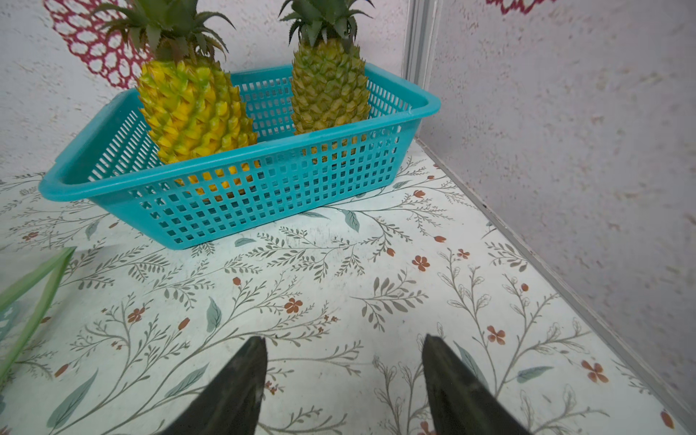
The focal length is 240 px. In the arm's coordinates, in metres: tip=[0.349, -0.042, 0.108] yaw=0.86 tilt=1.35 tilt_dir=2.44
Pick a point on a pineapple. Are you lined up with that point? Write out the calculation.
Pineapple: pixel (330, 80)
Spot straight below the gripper: (355, 423)
Offset right in the image ≈ -0.019 m
Offset up in the image ≈ 0.277 m
Image right, in the arm's axes = (cos(yaw), sin(yaw)) = (cos(0.86), sin(0.86)) = (0.652, 0.758)
Image up, in the arm's axes = (-sin(yaw), cos(yaw)) = (-0.758, 0.652)
Move = offset right * image right + offset up * image up = -0.019 * (0.652, 0.758) + 0.277 * (-0.758, 0.652) = (-0.222, 0.166) m
New position = tip + move = (0.349, -0.042) + (-0.222, 0.166) = (0.127, 0.124) m
Distance to move = sqrt((-0.222)^2 + 0.166^2) = 0.277 m
Lined up (within 0.02 m)? 0.277 >= 0.02, so no
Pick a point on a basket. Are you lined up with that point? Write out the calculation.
Basket: pixel (199, 200)
Spot straight below the gripper: (355, 423)
Offset right in the image ≈ -0.137 m
Offset up in the image ≈ 0.137 m
Image right, in the arm's axes = (cos(yaw), sin(yaw)) = (cos(0.86), sin(0.86)) = (0.652, 0.758)
Image up, in the arm's axes = (-sin(yaw), cos(yaw)) = (-0.758, 0.652)
Move = offset right * image right + offset up * image up = -0.137 * (0.652, 0.758) + 0.137 * (-0.758, 0.652) = (-0.193, -0.015) m
New position = tip + move = (0.349, -0.042) + (-0.193, -0.015) = (0.156, -0.057) m
Distance to move = sqrt((-0.193)^2 + (-0.015)^2) = 0.194 m
Lined up (within 0.02 m)? 0.194 >= 0.02, so no
